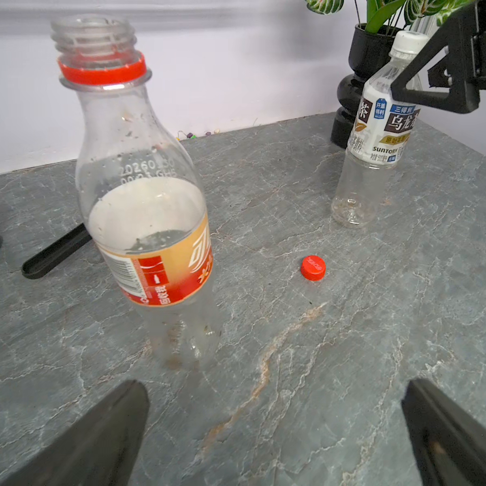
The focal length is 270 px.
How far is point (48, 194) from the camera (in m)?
0.40
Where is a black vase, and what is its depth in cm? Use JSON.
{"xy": [368, 58], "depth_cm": 43.6}
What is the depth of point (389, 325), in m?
0.29
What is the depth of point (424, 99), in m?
0.23
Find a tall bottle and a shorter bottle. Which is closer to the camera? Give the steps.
Tall bottle: at (141, 199), depth: about 12.4 cm
Shorter bottle: at (384, 124), depth: about 29.8 cm
Comparison: 12.4 < 29.8
Closer: tall bottle
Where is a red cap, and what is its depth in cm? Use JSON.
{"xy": [314, 267], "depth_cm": 32.4}
